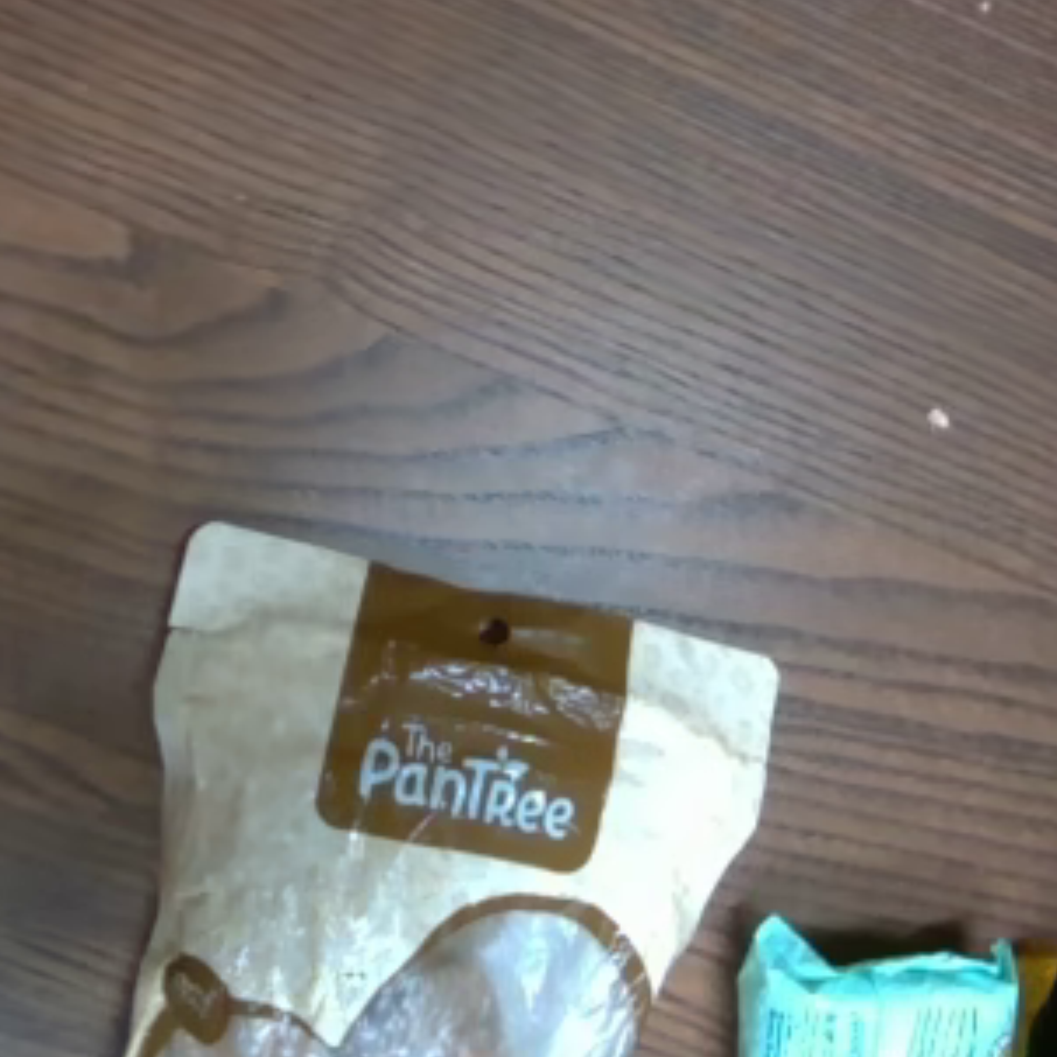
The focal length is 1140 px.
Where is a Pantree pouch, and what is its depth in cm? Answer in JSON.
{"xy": [467, 761], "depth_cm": 27.0}
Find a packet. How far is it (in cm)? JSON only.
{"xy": [880, 1041], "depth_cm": 28.9}
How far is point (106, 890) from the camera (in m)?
0.291
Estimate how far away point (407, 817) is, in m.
0.266
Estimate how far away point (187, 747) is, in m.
0.271
